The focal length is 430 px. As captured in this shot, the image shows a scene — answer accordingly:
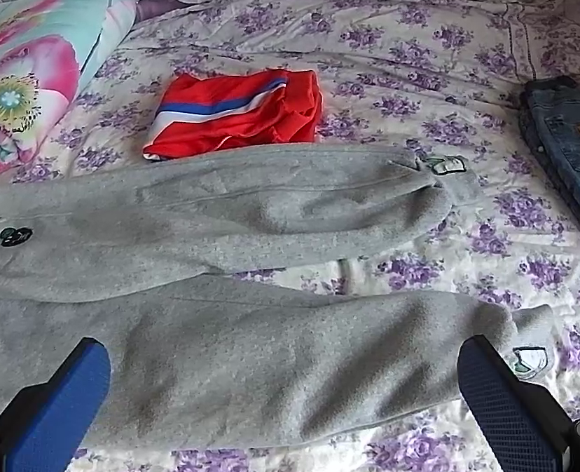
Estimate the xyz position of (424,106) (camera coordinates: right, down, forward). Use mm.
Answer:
(197, -188, 589)

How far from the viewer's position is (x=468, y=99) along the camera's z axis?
0.60m

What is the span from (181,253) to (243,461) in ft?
0.67

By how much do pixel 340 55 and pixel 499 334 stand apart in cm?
49.9

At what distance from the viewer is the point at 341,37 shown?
62.3cm

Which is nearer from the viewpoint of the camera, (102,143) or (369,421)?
(369,421)

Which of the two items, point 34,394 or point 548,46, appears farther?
point 548,46

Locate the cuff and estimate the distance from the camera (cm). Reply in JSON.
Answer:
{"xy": [529, 359], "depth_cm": 31.4}

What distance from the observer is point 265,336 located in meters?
0.35

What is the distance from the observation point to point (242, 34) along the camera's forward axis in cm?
67.5

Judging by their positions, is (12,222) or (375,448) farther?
(12,222)

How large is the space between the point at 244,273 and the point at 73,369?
33.0 cm

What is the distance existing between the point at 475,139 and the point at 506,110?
0.10 meters

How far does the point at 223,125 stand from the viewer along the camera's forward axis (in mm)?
520

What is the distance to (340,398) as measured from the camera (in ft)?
1.02

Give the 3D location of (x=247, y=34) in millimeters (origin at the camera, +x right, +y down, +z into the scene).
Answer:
(-72, -340, 672)

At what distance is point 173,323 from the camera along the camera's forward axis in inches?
14.72

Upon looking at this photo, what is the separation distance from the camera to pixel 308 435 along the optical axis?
0.30 meters
